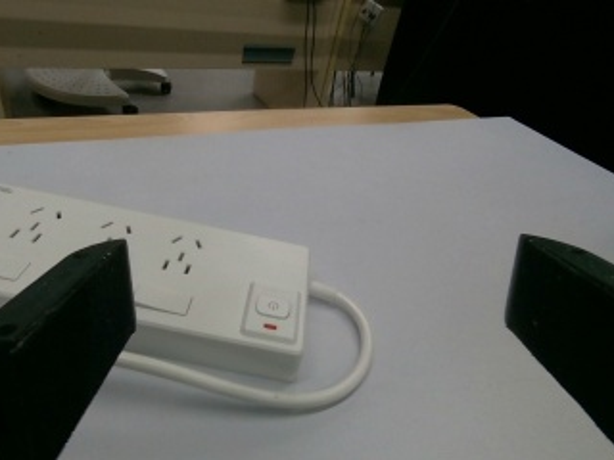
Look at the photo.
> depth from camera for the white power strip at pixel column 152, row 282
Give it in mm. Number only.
220
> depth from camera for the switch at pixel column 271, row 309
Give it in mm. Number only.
222
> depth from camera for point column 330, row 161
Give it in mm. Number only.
432
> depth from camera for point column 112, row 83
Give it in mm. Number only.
1829
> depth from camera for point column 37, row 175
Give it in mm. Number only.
312
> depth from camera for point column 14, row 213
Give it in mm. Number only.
237
